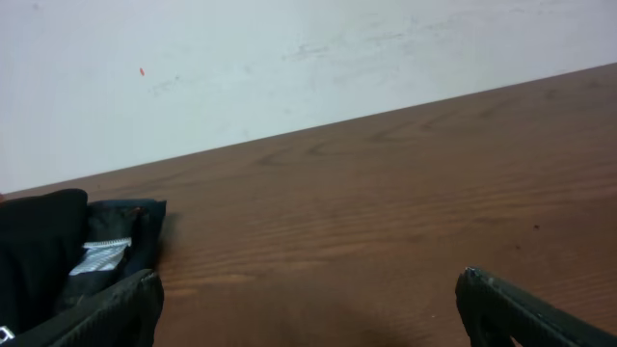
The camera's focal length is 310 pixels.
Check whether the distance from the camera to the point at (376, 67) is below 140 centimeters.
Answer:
Yes.
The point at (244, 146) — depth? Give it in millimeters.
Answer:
593 millimeters, roughly.
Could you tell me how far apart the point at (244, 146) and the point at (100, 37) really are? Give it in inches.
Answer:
Best guess: 11.2 inches.
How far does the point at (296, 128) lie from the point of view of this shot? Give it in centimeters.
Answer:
Close to 60.8 centimeters.
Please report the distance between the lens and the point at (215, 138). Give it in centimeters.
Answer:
Approximately 59.5 centimeters.
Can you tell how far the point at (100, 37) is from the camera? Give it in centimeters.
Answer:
About 49.0 centimeters from the camera.
